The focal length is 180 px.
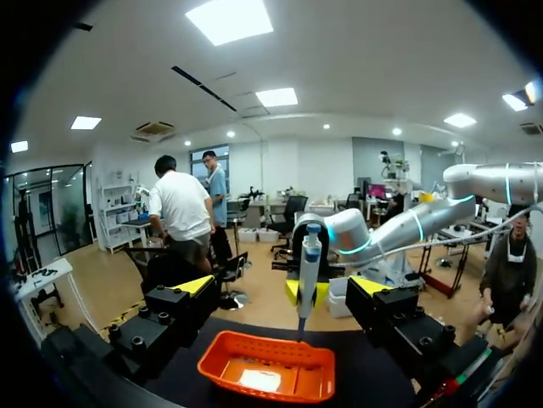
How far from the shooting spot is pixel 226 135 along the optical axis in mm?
4273

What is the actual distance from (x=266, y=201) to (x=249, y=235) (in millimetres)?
857

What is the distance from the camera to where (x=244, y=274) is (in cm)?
240.2

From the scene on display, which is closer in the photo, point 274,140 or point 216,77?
point 216,77

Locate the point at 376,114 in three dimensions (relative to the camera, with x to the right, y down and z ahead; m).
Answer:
(1.984, -2.026, 2.935)

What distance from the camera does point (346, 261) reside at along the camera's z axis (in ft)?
1.53

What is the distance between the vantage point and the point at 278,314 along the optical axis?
5.201 ft

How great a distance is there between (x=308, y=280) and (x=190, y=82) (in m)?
2.60

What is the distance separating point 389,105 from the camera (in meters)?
2.41

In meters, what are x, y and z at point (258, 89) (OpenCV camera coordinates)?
(-0.325, -1.828, 2.221)

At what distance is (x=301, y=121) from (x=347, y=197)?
220.3 centimetres

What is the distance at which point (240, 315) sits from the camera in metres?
1.55

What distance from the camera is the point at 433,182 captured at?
4169 millimetres

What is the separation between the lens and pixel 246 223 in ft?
12.61

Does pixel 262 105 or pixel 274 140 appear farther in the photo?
pixel 274 140

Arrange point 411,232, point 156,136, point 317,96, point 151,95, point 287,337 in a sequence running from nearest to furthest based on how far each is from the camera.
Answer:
1. point 411,232
2. point 287,337
3. point 151,95
4. point 317,96
5. point 156,136

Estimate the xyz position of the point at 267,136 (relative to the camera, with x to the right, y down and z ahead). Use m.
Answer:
(-0.349, -2.126, 4.726)

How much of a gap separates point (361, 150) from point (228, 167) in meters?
4.03

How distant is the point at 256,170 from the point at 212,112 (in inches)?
97.32

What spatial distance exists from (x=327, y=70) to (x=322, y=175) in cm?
332.7

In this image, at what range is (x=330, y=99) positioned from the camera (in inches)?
100.31

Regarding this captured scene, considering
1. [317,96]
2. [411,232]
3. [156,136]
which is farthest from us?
[156,136]

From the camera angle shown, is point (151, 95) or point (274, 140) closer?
point (151, 95)
